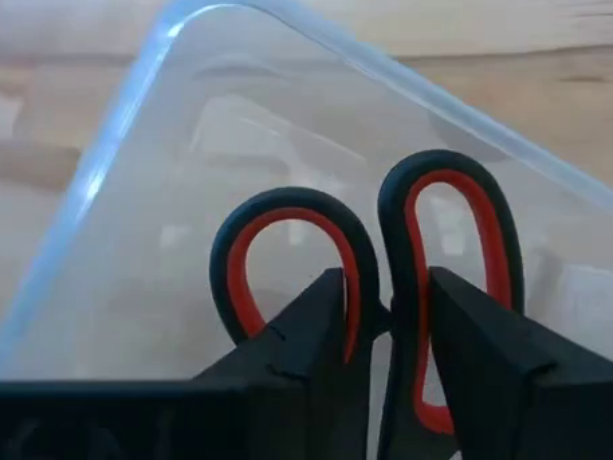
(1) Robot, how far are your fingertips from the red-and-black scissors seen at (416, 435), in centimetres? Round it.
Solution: 4 centimetres
